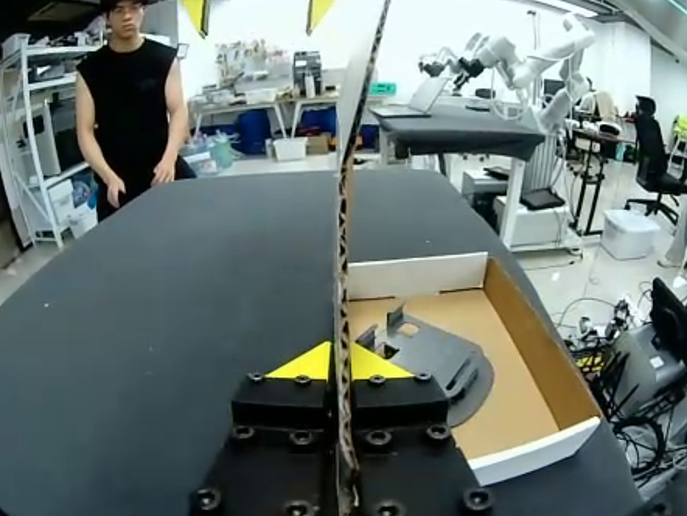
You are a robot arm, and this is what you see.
For this photo, is the stand seen at x=429, y=352 or the spot at pixel x=209, y=75 closer to the camera?
the stand seen at x=429, y=352

Tell me how far into the scene the tray seen at x=544, y=375 sits, measured from the camera. Answer in meters.
~0.182 metres

what is distance of the spot at pixel x=202, y=215 to the camera
Answer in meters.
~0.508 metres

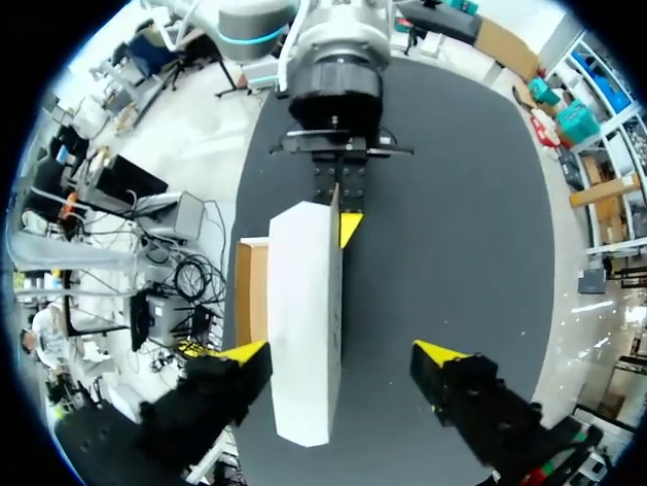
For this photo, is the spot at pixel x=397, y=248 or the white lid seen at x=302, y=317 closer to the camera?
the white lid seen at x=302, y=317

Tell me how far into the scene the spot at pixel x=368, y=429 sits, measured from the camera. Answer in meters.
~0.264 metres

what is distance of the spot at pixel x=463, y=114 to the camera
Answer in meters.
~0.354 metres

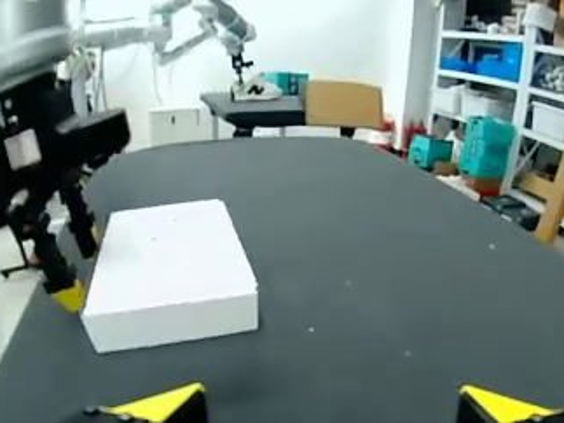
For this photo, is the spot at pixel x=240, y=371 or the box seen at x=171, y=270 closer to the camera?
the spot at pixel x=240, y=371

Tell me how far into the scene the spot at pixel x=250, y=415 sits, measured from the camera. Answer in meters.
~0.218 metres

what is distance of the spot at pixel x=524, y=315 to the camera
Answer in meters.
~0.304 metres

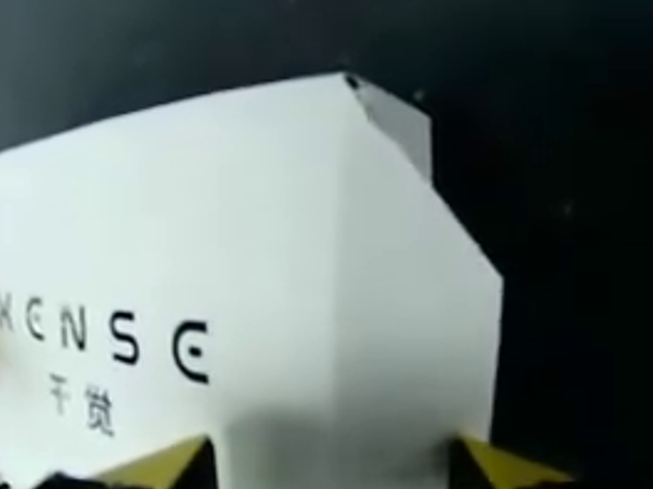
For this photo, is the box seen at x=244, y=264 or the spot at pixel x=475, y=222 closer to the camera?
the box seen at x=244, y=264

Tell me how far into the scene the spot at pixel x=88, y=358 sits, measured from the camera. Answer in meters.
~0.137 metres

what is distance of the spot at pixel x=127, y=137 to the camera
Answer in meters.
~0.126 metres

